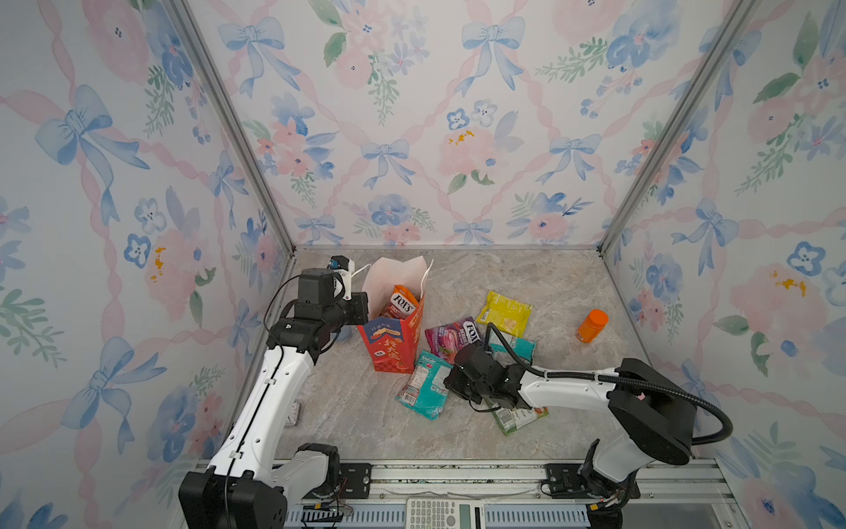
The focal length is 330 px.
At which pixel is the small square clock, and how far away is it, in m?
(291, 419), 0.816 m
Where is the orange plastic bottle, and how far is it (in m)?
(595, 321), 0.915 m
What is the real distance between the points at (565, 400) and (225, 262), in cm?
87.8
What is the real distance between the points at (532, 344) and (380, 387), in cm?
45.2
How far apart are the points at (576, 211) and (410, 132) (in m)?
0.63
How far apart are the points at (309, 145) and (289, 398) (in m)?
0.76
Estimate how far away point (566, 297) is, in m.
1.09
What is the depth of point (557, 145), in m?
0.97
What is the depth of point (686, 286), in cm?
89.2
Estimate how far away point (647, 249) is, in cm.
103.7
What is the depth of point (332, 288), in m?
0.60
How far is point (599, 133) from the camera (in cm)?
94.1
